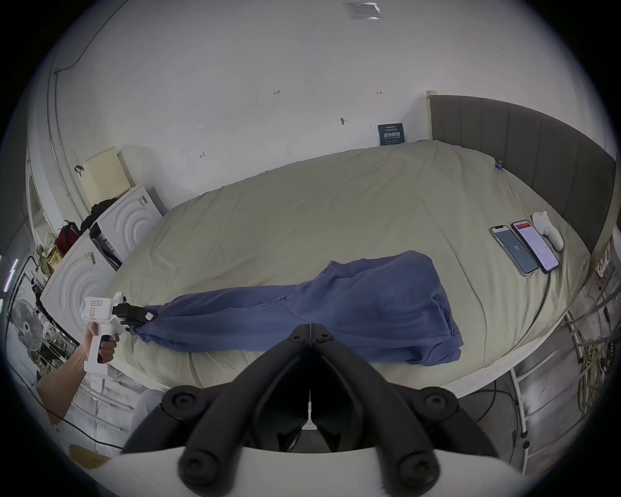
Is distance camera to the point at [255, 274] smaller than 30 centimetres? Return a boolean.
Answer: False
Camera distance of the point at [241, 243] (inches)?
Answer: 19.0 inches or so.
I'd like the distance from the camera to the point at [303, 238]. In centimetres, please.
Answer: Approximately 42.7 centimetres.
